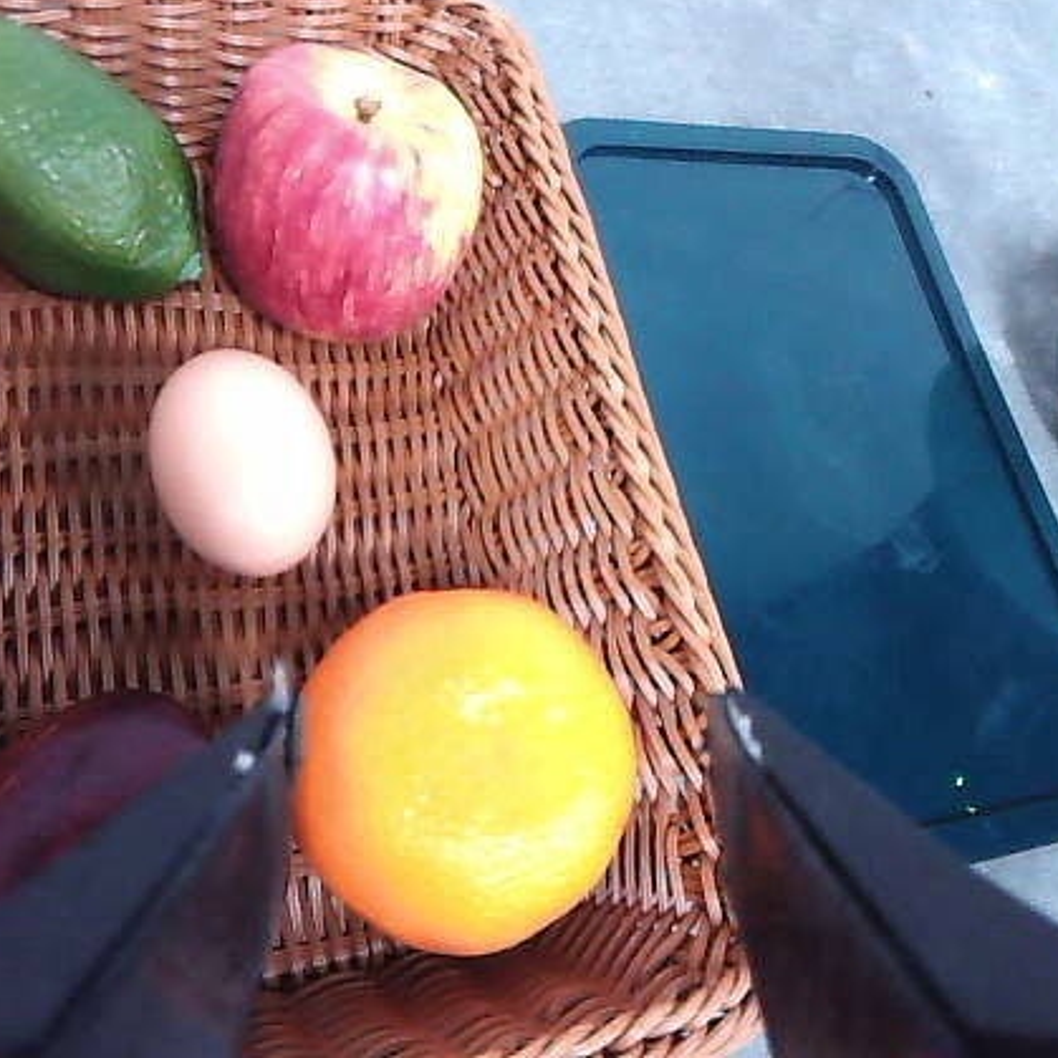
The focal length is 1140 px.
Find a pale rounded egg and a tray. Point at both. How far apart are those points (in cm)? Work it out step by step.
Pale rounded egg: at (241, 445), depth ≈ 26.8 cm
Tray: at (907, 609), depth ≈ 37.6 cm
Gap across the image ≈ 19.9 cm
Depth gap = 37.6 - 26.8 = 10.8 cm
Distance = sqrt(gap across the image^2 + depth gap^2) = sqrt(19.9^2 + 10.8^2) = 22.6 cm
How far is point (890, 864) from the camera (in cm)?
8.8
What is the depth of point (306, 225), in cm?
28.3
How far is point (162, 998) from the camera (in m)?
0.086
